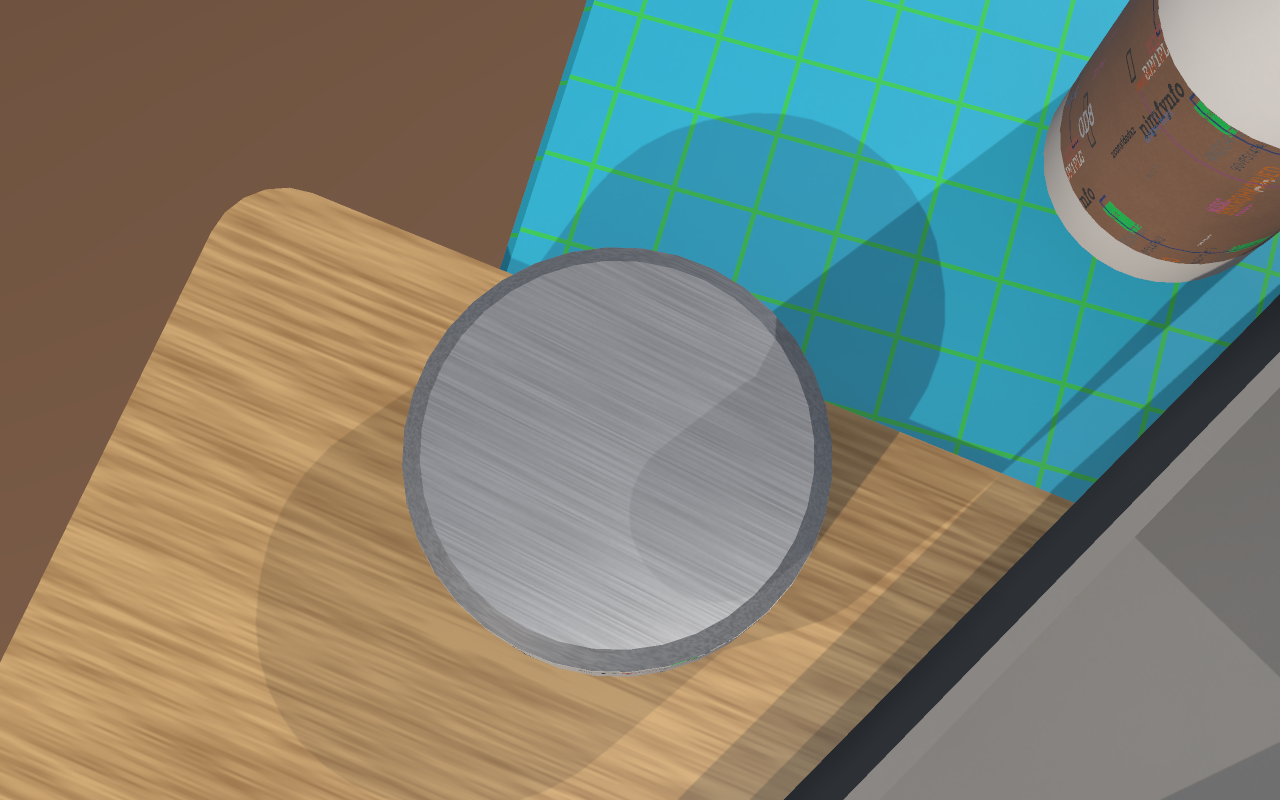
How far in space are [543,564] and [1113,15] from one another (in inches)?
7.36

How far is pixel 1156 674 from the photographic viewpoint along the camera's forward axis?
0.342 metres

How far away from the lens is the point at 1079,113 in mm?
340

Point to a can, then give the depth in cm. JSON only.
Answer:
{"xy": [617, 461], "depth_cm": 31.8}

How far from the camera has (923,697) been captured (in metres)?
0.290

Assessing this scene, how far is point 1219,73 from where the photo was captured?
0.275m

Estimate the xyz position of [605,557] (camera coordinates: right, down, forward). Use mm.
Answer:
(-7, 30, 314)

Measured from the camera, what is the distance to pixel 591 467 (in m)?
0.317

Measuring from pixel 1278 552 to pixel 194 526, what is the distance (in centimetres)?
23.1

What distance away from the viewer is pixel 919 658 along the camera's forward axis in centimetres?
34.5

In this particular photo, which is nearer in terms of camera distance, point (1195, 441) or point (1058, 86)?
point (1195, 441)

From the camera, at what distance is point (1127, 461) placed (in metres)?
0.334

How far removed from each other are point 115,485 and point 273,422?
3.6cm

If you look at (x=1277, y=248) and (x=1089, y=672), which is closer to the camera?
(x=1089, y=672)

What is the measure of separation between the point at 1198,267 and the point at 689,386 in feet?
0.389

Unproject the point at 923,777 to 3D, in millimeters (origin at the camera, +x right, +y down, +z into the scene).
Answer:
(59, 78, 337)

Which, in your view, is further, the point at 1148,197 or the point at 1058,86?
the point at 1058,86

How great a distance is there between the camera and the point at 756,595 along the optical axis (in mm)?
313
